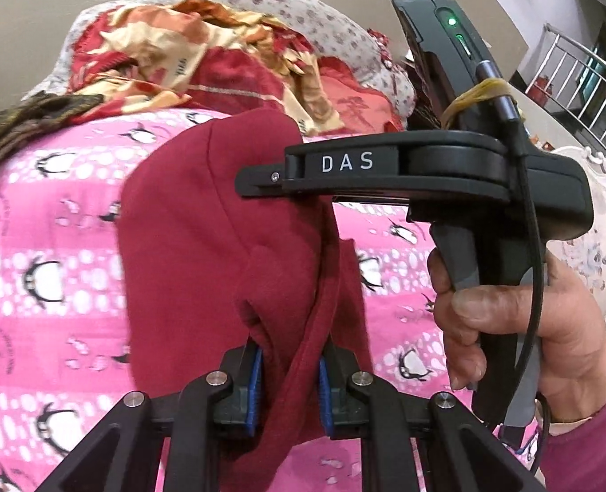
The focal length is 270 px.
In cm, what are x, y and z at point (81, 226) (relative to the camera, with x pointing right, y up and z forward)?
(-21.5, 2.1, 20.1)

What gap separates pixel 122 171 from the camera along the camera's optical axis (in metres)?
0.240

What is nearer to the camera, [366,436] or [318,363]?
[366,436]

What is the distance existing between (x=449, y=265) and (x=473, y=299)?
0.018m

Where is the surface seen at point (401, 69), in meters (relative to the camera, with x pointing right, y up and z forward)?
(0.430, 0.763, 0.948)

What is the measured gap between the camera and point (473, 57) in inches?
2.72

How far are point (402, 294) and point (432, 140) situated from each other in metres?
0.329

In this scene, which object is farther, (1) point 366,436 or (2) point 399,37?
(2) point 399,37

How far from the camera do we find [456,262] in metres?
0.099

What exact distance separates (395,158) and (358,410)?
0.244 ft

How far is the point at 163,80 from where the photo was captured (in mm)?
469

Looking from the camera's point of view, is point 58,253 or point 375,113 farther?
point 375,113

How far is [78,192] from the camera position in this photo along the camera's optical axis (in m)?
0.203

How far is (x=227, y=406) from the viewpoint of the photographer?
0.221ft

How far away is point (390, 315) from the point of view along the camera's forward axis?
33.1 centimetres

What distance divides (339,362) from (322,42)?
37.89 inches

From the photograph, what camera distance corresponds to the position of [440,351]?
1.085 feet
